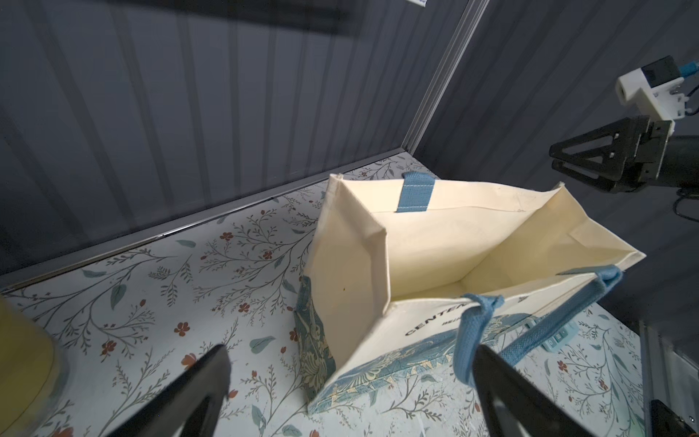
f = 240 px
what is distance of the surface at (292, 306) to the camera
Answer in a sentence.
The distance from the camera to the surface at (292, 306) comes out to 371 mm.
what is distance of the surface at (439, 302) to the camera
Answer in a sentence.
The distance from the camera to the surface at (439, 302) comes out to 144 mm.
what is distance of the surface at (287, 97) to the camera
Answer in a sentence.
The distance from the camera to the surface at (287, 97) comes out to 427 mm.
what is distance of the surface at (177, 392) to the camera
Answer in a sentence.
The distance from the camera to the surface at (177, 392) comes out to 70 mm.
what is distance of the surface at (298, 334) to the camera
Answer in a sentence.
The distance from the camera to the surface at (298, 334) comes out to 334 mm.
